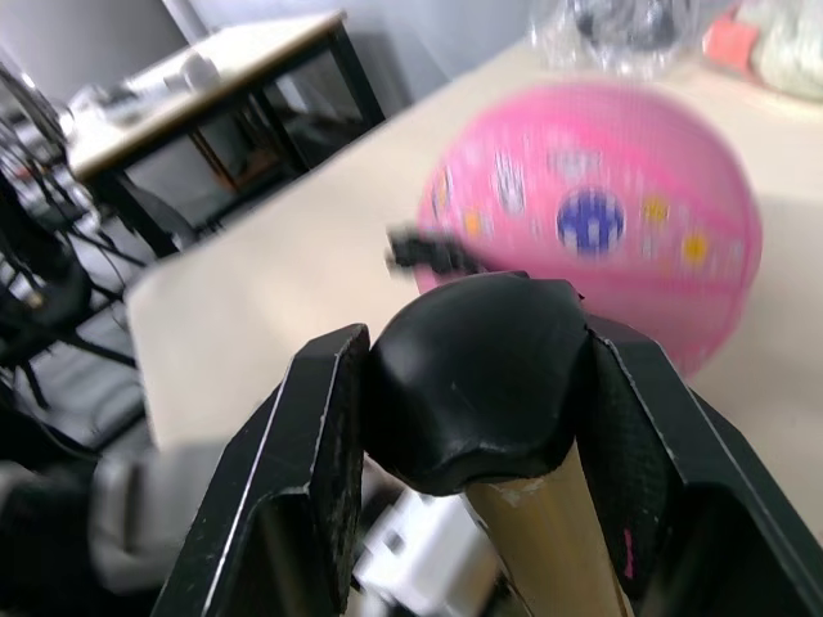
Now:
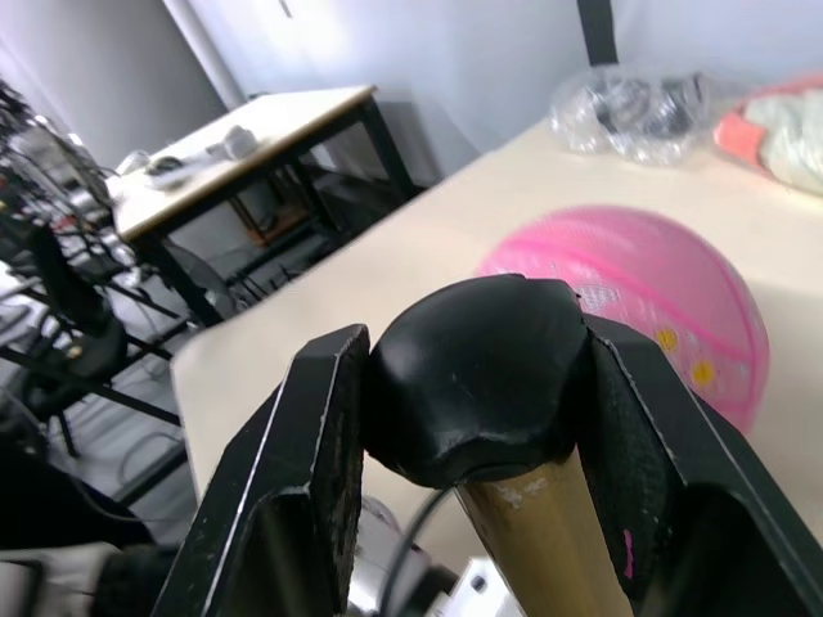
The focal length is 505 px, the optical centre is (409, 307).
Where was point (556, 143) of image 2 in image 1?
[534, 60]
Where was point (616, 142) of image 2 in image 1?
[598, 55]
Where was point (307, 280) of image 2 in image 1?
[269, 212]
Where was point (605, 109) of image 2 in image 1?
[586, 18]
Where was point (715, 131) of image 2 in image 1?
[703, 38]
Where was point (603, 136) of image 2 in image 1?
[584, 50]
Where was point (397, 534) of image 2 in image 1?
hidden
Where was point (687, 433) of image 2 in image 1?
on the gripper
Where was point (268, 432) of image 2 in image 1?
on the gripper
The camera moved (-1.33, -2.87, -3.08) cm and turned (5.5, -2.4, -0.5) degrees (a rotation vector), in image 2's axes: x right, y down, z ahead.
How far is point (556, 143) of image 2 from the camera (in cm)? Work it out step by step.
Match in image 1: (534, 60)
Lens distortion: small
Corrected for the turn = (534, 60) rotated by (-5.5, 2.4, 0.5) degrees = (553, 116)
Disparity in y = 116 - 143 = -27 px
Pixels from centre = 116 - 307 = -191 px
Depth = (focal length · move down - pixels from centre · move ahead) / disparity = (505 · (-2.87) - (-191) · (-3.08)) / (-27) = (-1449.35 - 588.28) / (-27) = -2037.63 / (-27) = 75.5 cm
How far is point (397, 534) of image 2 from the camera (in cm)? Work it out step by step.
Match in image 1: hidden, so can't triangulate
Depth ≈ 24.0 cm
